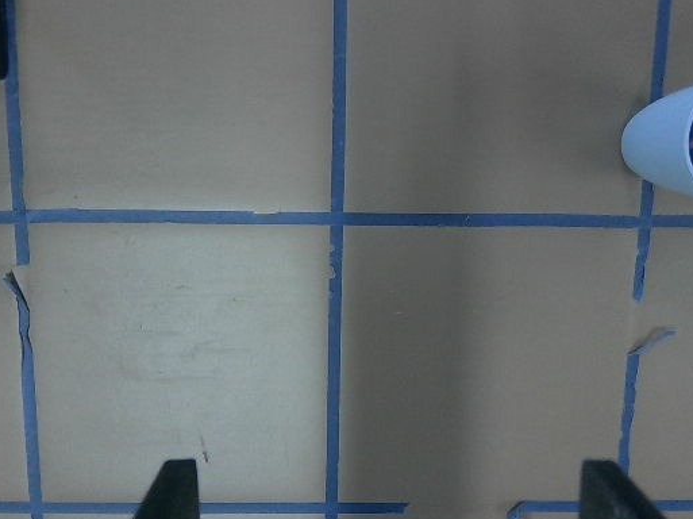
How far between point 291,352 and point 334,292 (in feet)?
0.19

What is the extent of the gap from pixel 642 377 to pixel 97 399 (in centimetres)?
44.0

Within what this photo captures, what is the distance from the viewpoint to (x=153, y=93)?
464mm

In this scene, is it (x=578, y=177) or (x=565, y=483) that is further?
(x=565, y=483)

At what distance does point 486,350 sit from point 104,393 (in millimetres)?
308

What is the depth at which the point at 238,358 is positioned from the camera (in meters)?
0.50

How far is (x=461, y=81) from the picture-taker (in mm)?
472

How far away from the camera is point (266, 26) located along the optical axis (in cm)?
46.0

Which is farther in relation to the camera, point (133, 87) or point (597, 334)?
point (597, 334)

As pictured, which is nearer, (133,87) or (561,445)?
(133,87)

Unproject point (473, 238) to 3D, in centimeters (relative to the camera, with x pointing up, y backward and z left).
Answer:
(1.6, -49.1, -9.9)

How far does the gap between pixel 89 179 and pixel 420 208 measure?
0.832 ft

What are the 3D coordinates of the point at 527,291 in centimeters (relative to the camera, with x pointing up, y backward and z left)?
(-2.5, -50.0, -14.3)

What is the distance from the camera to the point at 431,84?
471mm

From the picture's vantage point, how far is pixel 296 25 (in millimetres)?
460

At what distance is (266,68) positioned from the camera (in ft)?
1.52

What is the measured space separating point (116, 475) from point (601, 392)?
40.1 centimetres

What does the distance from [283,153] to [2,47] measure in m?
0.22

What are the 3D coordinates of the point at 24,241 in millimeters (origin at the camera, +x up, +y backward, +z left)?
(14, -477, 247)

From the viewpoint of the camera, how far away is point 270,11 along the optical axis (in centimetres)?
45.8

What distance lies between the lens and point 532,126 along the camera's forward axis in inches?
18.88
